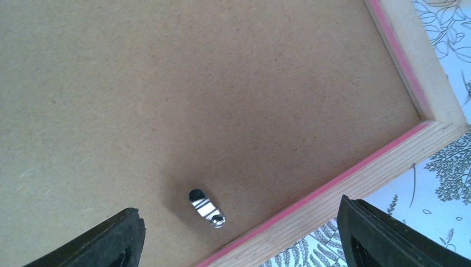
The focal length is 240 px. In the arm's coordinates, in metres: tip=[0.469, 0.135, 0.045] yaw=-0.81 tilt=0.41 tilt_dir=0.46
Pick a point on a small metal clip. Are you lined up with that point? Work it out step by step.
Small metal clip: pixel (210, 212)
Where the gripper would land: (235, 199)
Offset right in the picture ≈ -0.013 m
Offset up in the picture ≈ -0.005 m
Picture right, in the arm's axes = (cos(yaw), sin(yaw)) = (cos(-0.81), sin(-0.81)) = (0.689, -0.724)
Picture up, in the arm's axes = (-sin(yaw), cos(yaw)) = (0.724, 0.689)
Move = offset right * picture right + offset up * picture up = -0.013 * (0.689, -0.724) + (-0.005) * (0.724, 0.689) = (-0.013, 0.006) m
New position = tip + move = (0.469, 0.135) + (-0.013, 0.006) = (0.456, 0.141) m
Distance to move = sqrt((-0.013)^2 + 0.006^2) = 0.014 m
Lined up (within 0.02 m)? 0.014 < 0.02, so yes
